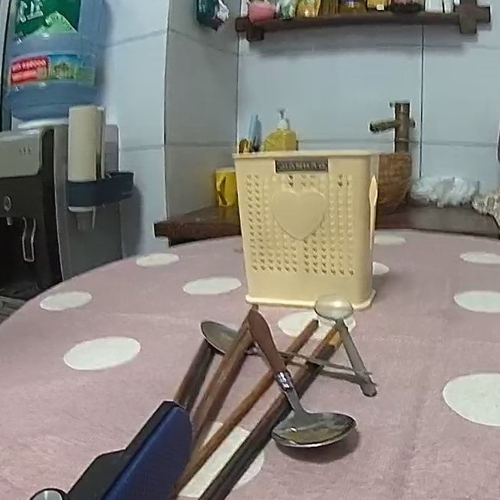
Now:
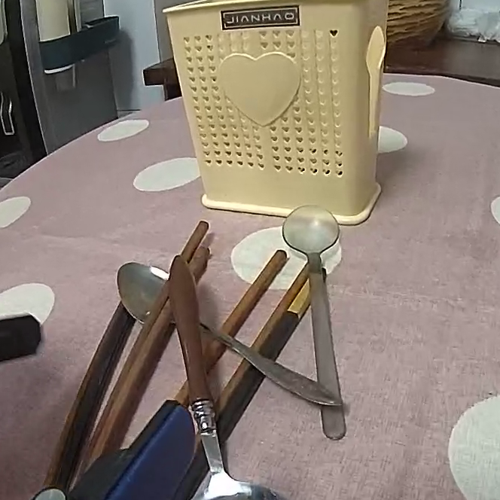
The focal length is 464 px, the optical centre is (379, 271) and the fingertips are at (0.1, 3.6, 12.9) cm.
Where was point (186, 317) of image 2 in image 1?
[264, 337]
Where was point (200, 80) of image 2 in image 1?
[256, 206]
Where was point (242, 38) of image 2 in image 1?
[288, 179]
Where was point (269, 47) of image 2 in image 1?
[307, 186]
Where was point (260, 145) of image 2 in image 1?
[296, 254]
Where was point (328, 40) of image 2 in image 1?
[346, 182]
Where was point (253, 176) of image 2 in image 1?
[288, 278]
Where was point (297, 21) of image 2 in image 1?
[326, 169]
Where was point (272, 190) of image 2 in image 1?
[302, 287]
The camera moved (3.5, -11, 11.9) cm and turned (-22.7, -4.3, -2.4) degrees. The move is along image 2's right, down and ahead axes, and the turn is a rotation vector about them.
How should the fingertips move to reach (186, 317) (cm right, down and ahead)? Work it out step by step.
In image 1: (264, 337)
Lens distortion: large, but it has little effect on this depth
With the camera's turn undone = (264, 337) rotated by (22.7, 4.3, 2.4) degrees = (300, 146)
Shift in y = 146 − 317 = -171 px
Pixels from centre = 146 − 271 = -125 px
Depth = (focal length × move down − pixels from centre × move ahead) / shift = (464 × (-11) − (-125) × 11.9) / (-171) = (-5104 − (-1487.5)) / (-171) = -3616.5 / (-171) = 21.1 cm
Right of the camera ≈ -9.4 cm
Down from the camera ≈ 2.2 cm
From the fingertips = (right, down, depth) − fingertips = (-9.4, 2.2, 21.1) − (0.1, 3.6, 12.9) = (-9.5, -1.4, 8.2) cm
If I closed now, would that point be between the fingertips? no
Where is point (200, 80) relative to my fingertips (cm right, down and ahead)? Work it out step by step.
In image 1: (256, 206)
Lens distortion: too large to triangulate
Depth by eye ≈ 27.1 cm
Right of the camera ≈ -11.8 cm
Down from the camera ≈ -12.6 cm
From the fingertips = (right, down, depth) − fingertips = (-11.8, -12.6, 27.1) − (0.1, 3.6, 12.9) = (-11.9, -16.2, 14.2) cm
If I closed now, would that point be between the fingertips? no
